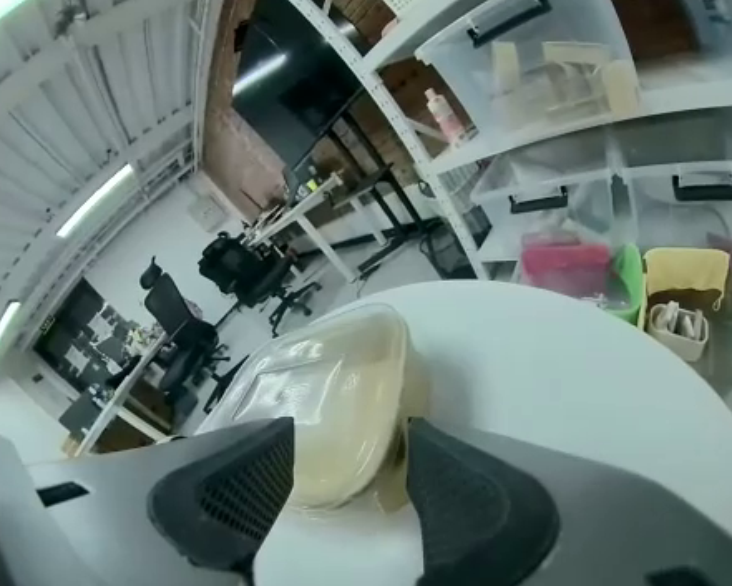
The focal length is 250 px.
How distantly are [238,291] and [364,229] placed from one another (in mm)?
1342

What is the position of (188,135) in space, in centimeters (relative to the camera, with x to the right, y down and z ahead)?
(-275.4, -251.5, 305.4)

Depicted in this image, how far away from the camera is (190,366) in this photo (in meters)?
1.460

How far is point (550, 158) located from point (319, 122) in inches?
46.01

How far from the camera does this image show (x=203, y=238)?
407.5cm

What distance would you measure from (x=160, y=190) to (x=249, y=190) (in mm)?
1763

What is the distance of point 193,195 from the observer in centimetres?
388.6

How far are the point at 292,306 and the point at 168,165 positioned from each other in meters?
3.501

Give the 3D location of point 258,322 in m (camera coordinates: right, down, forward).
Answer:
(-1.319, 0.366, 2.907)

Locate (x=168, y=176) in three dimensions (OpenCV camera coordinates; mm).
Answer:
(-3346, -2021, 3377)

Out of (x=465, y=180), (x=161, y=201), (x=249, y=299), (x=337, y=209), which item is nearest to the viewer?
(x=465, y=180)

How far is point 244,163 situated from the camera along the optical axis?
2.907m

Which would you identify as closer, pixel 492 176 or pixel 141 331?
pixel 492 176

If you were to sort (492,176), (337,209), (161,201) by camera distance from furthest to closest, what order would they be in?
1. (161,201)
2. (337,209)
3. (492,176)

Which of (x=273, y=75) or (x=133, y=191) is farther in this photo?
(x=133, y=191)

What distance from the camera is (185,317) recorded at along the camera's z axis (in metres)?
1.721

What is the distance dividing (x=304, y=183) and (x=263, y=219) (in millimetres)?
1152

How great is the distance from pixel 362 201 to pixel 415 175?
613mm

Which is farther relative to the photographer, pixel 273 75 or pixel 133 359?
pixel 133 359

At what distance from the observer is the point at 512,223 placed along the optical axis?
768mm

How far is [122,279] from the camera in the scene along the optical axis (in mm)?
3350

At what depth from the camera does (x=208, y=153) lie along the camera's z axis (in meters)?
3.273

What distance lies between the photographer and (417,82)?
1142 millimetres
